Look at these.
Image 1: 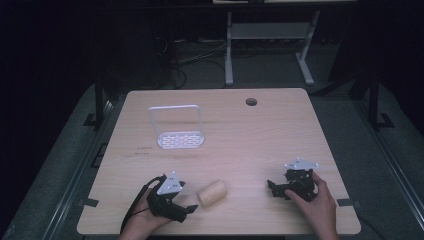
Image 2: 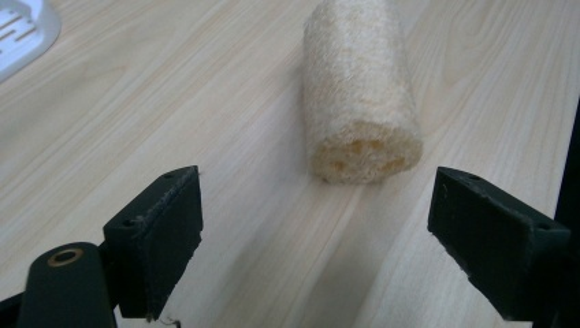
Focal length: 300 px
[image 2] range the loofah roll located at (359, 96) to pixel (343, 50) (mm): 24
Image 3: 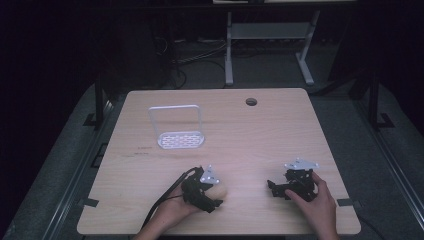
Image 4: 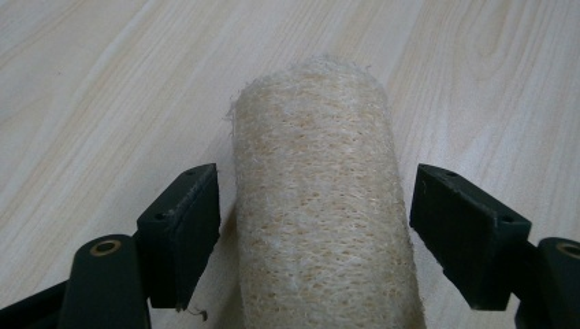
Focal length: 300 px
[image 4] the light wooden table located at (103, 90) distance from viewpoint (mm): 130
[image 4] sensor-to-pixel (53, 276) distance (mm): 106
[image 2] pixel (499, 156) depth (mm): 153
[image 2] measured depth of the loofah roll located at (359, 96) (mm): 108
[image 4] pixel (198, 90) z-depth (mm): 130
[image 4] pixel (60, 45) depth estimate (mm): 137
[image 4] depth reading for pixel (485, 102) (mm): 130
